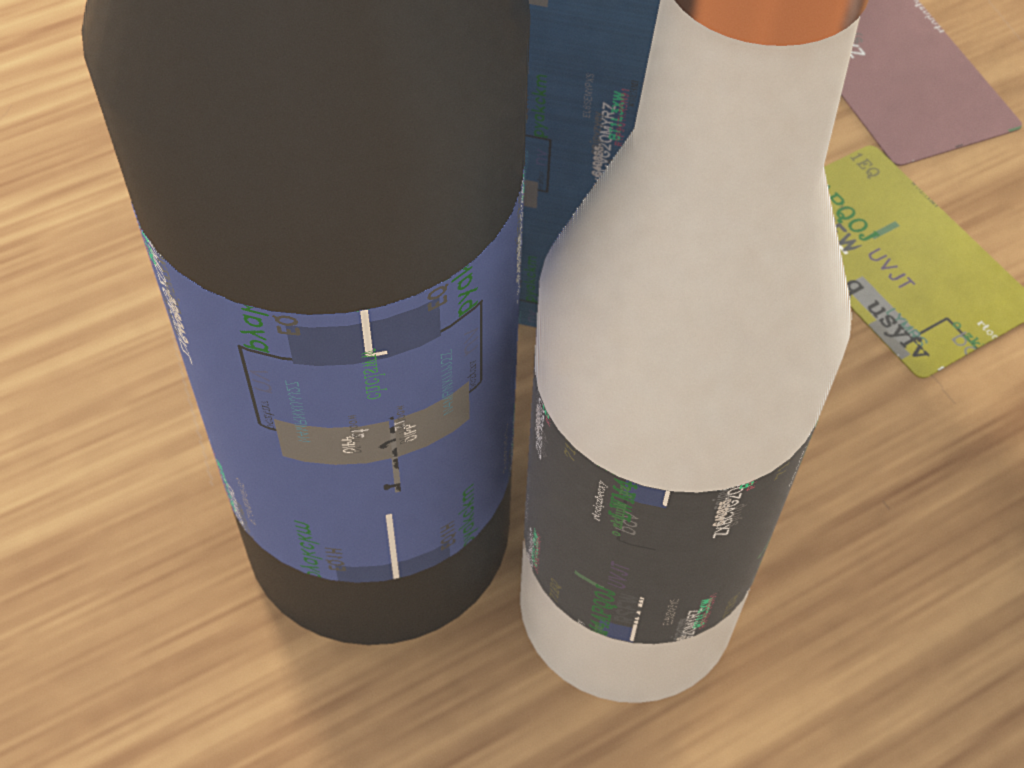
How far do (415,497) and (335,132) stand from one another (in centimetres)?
11.5

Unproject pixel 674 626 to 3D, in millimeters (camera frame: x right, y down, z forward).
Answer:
(38, 57, 309)

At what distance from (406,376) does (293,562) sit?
0.291 ft

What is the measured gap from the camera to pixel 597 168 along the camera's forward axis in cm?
35.2

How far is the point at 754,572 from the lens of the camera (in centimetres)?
31.3

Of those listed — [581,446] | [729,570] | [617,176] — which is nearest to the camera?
[617,176]

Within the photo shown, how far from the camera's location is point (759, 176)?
0.202 m

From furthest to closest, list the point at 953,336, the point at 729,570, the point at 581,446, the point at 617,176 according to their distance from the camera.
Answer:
the point at 953,336 > the point at 729,570 > the point at 581,446 > the point at 617,176

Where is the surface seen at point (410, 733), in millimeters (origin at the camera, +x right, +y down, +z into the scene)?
(-27, 92, 344)

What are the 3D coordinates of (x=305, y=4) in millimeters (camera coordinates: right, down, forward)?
(-30, -55, 189)

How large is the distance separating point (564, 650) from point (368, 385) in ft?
0.382

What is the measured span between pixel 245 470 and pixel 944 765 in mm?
196

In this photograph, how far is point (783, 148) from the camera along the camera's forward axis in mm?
198

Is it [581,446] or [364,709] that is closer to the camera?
[581,446]

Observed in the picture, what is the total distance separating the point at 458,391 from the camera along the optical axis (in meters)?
0.271

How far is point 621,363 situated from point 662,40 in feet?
0.200

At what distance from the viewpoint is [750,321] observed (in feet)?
0.729

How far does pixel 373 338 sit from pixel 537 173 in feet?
0.432

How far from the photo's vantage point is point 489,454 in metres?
0.307

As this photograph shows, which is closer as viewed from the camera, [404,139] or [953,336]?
[404,139]

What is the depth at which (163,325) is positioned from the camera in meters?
0.416

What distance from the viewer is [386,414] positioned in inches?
10.37
